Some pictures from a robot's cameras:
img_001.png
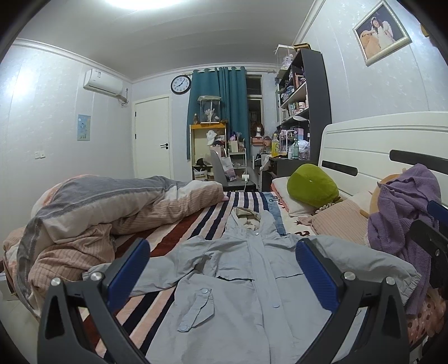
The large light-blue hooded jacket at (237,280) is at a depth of 0.457 meters.
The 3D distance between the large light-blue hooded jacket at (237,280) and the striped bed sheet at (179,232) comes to 0.417 meters.
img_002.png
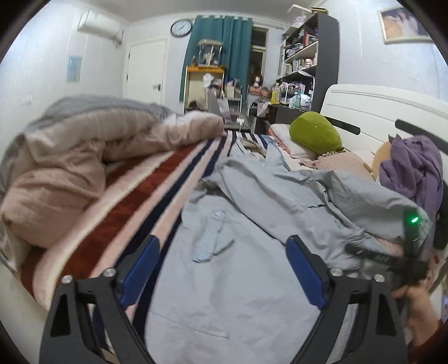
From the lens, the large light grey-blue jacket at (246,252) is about 0.291 meters away.
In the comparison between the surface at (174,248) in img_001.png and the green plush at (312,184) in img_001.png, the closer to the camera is the surface at (174,248) in img_001.png.
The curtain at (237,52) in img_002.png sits 2.224 meters from the camera.
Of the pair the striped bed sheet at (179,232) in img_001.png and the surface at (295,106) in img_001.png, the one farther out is the surface at (295,106) in img_001.png.
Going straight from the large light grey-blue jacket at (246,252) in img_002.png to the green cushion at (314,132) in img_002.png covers 0.838 meters.
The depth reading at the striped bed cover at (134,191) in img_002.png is 0.458 meters.
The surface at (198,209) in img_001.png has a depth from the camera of 1.029 meters.
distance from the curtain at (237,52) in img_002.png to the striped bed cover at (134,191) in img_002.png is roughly 2.974 meters
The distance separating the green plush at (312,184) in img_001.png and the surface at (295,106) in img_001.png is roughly 1.607 meters.
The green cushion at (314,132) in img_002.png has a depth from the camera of 0.830 meters.
